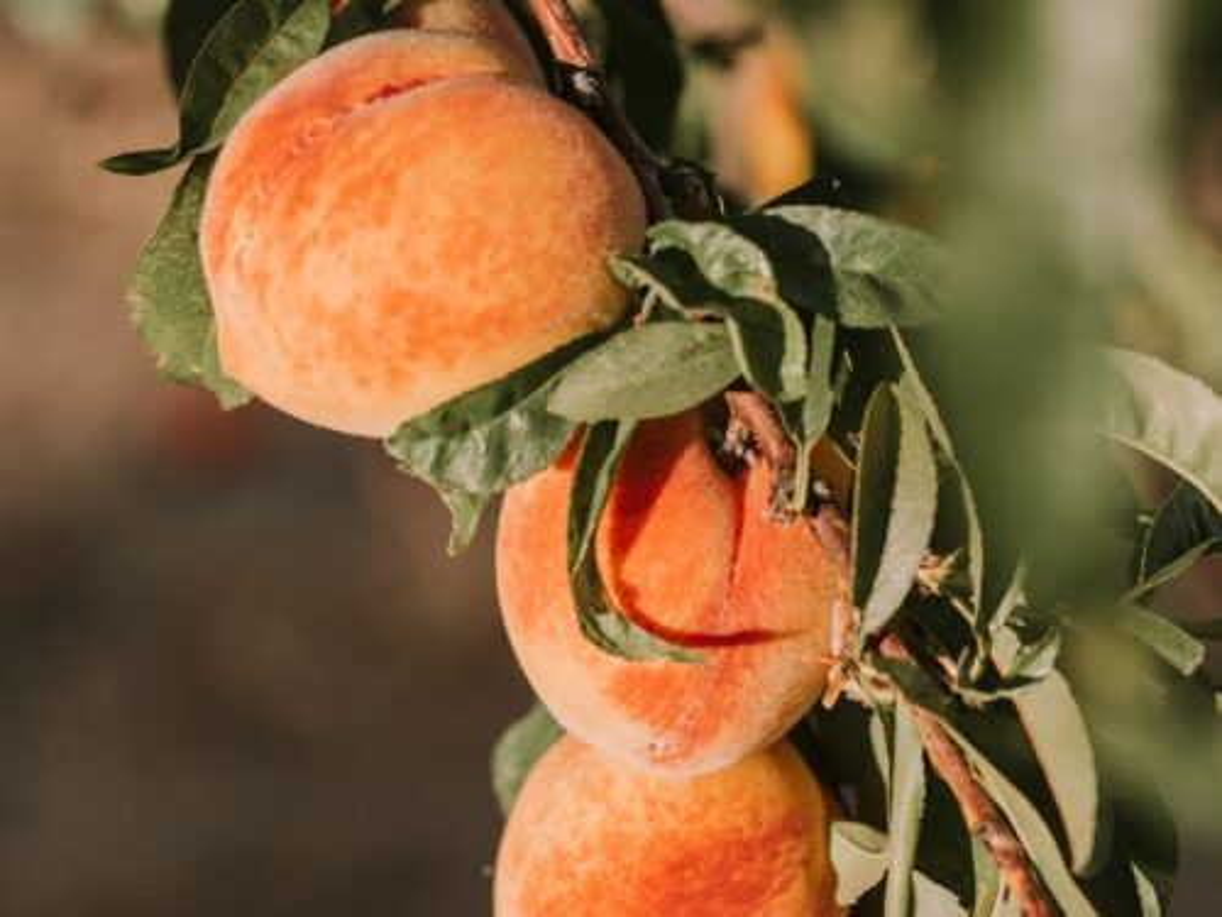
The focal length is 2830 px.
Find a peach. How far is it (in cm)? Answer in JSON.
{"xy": [406, 231], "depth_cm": 48.2}
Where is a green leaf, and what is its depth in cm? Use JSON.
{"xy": [949, 451], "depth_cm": 48.3}
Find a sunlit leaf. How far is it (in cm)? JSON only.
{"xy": [890, 507], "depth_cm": 49.0}
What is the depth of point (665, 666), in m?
0.521
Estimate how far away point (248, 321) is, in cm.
50.4
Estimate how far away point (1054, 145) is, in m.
0.268
